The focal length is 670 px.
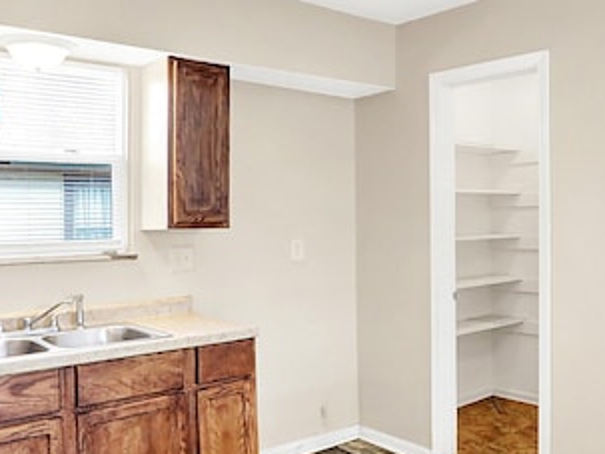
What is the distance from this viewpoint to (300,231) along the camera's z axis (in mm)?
4070

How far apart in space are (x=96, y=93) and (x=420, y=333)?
2.12 m

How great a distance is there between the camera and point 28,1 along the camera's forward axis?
9.49 ft

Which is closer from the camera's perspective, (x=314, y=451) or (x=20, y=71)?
(x=20, y=71)

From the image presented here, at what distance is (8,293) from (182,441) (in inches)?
39.3

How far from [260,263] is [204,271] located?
0.35 metres

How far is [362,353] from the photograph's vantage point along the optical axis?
4296mm

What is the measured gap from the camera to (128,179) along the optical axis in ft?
11.4

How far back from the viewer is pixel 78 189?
340 cm

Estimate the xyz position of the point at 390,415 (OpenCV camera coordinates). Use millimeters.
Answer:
(549, 1155, 4088)

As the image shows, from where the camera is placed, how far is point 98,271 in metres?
3.40

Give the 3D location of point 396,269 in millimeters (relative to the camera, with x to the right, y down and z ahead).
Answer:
(577, 255, 4027)

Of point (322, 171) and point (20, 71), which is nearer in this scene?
point (20, 71)

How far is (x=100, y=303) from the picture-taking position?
11.1 ft

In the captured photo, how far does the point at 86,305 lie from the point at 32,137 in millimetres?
800

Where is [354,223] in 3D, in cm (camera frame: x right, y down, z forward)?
(35, -2, 432)

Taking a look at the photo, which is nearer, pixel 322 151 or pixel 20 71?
pixel 20 71

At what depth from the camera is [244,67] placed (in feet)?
11.4

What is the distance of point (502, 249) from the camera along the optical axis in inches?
203

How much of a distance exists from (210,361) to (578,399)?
172cm

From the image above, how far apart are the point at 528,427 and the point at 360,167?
2.08 m
